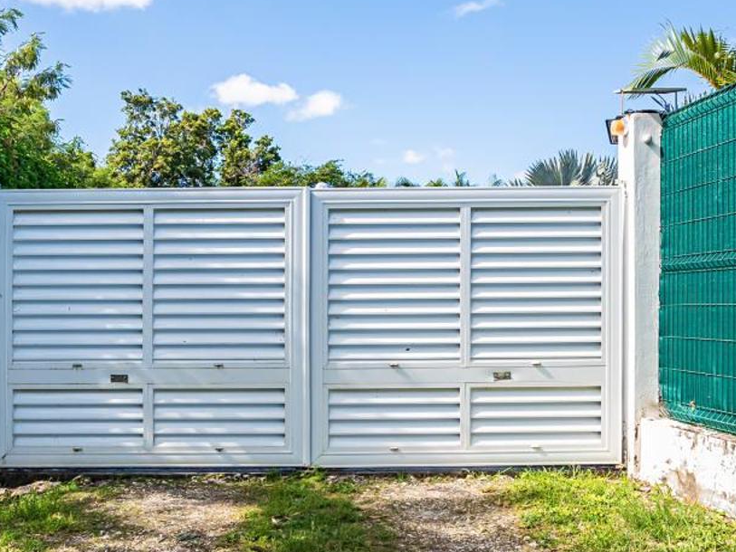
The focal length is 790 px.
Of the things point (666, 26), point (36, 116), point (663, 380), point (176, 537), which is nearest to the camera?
point (176, 537)

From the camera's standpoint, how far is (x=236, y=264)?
5.04 m

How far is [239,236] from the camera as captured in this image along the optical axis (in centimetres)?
505

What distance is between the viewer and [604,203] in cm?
514

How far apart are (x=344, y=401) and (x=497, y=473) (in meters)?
1.11

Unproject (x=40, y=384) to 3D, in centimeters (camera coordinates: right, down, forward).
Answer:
(-208, 69, 497)

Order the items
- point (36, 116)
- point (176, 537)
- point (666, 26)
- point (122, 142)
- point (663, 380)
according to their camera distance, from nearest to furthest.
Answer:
1. point (176, 537)
2. point (663, 380)
3. point (666, 26)
4. point (36, 116)
5. point (122, 142)

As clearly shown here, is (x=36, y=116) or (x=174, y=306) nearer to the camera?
(x=174, y=306)

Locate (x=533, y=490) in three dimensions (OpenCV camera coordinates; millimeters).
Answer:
(987, 1291, 4628)

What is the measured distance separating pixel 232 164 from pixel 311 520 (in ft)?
75.6

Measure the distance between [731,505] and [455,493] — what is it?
1527 millimetres

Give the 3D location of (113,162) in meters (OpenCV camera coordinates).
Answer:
(-8.70, -3.83, 27.10)

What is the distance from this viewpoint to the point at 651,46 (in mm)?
10155

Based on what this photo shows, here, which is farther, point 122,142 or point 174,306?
point 122,142

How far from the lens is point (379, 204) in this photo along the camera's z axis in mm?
5081

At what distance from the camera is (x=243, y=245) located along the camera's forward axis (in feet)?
16.6

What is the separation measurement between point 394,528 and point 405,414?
1.10 metres

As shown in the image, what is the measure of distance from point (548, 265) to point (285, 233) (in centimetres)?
171

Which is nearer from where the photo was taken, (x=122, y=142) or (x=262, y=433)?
(x=262, y=433)

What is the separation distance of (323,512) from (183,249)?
1.89 meters

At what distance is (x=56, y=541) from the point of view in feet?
12.7

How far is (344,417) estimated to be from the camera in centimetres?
507

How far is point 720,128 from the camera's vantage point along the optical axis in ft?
14.5
